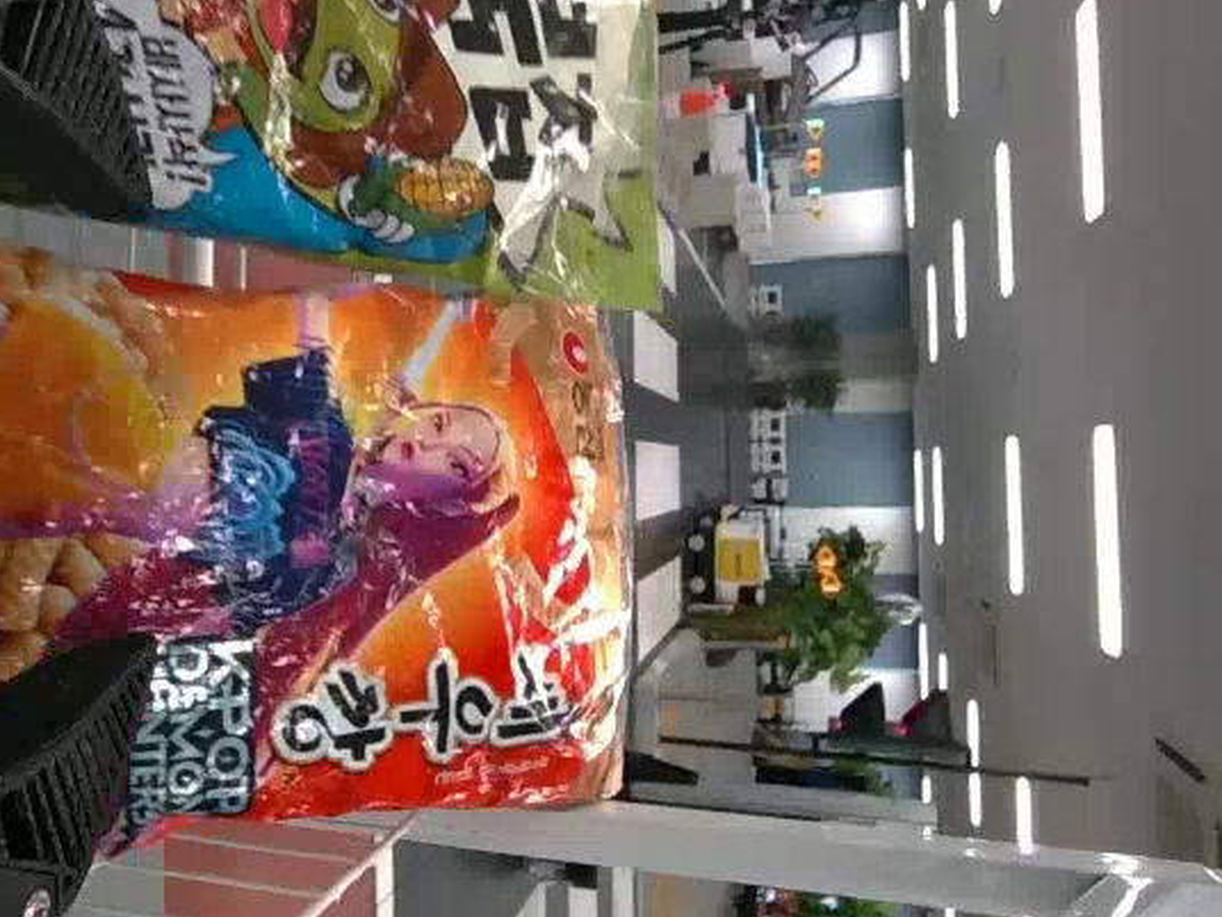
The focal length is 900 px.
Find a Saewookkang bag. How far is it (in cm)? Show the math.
Position in the image: (347, 496)
Edges: (219, 812), (251, 293)
Apparent span = sqrt((251 - 219)^2 + (812 - 293)^2) = 520 px
True span: about 13.6 cm
Depth = focal length * true span / apparent span = 900 * 13.6 / 520 = 23.5 cm
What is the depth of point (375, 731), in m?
0.244
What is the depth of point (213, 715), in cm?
22.6
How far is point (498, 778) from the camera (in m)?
0.264
